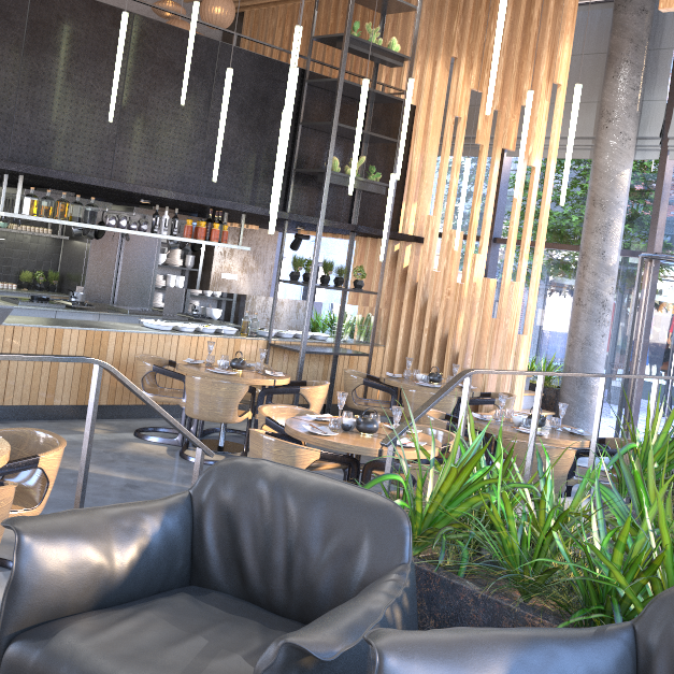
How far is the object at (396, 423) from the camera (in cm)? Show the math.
Endpoints: (399, 406), (397, 443)
Real size ≈ 25.5 cm
Size in pixels = √((399 - 397)² + (443 - 406)²) = 37 px
Focal length ≈ 950 px
Depth = focal length × real size / size in pixels = 950 × 25.5 / 37 = 654.7 cm
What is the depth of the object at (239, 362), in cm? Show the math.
Endpoints: (218, 361), (256, 364)
Real size ≈ 38.3 cm
Size in pixels = √((256 - 218)² + (364 - 361)²) = 38 px
Depth = focal length × real size / size in pixels = 950 × 38.3 / 38 = 957.5 cm
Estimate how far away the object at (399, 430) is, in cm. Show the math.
Endpoints: (384, 429), (421, 428)
Real size ≈ 27.3 cm
Size in pixels = √((421 - 384)² + (429 - 428)²) = 37 px
Depth = focal length × real size / size in pixels = 950 × 27.3 / 37 = 700.9 cm
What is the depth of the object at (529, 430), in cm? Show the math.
Endpoints: (512, 427), (549, 433)
Real size ≈ 30.3 cm
Size in pixels = √((549 - 512)² + (433 - 427)²) = 37 px
Depth = focal length × real size / size in pixels = 950 × 30.3 / 37 = 778.0 cm
